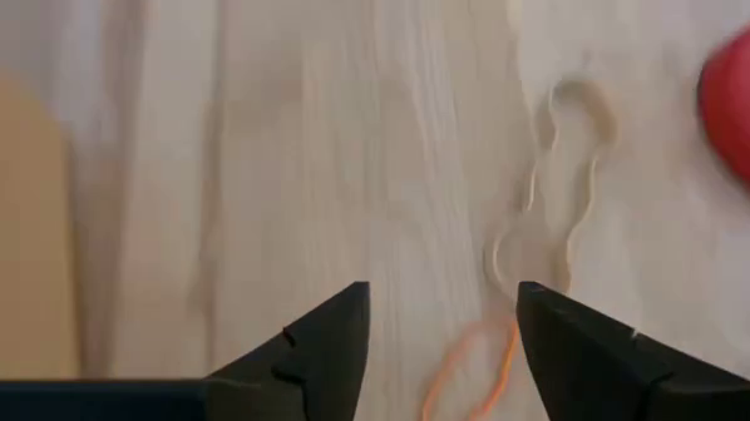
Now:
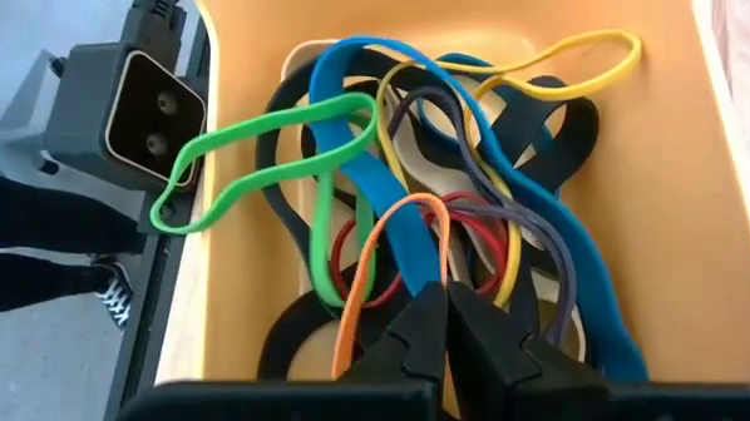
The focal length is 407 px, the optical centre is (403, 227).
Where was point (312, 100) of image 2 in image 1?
out of view
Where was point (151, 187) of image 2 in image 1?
out of view
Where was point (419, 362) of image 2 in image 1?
on the gripper
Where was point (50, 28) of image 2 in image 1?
out of view
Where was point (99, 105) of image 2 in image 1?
out of view
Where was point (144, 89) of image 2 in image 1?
out of view
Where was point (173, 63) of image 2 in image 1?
out of view
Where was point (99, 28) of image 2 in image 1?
out of view
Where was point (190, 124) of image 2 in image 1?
out of view
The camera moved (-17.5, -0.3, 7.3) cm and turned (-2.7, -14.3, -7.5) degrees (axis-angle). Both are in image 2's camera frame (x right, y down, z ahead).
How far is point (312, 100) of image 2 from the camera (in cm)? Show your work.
In image 1: out of view, so can't triangulate
Estimated depth ≈ 12.7 cm
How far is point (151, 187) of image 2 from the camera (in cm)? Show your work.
In image 1: out of view, so can't triangulate
Estimated depth ≈ 16.4 cm
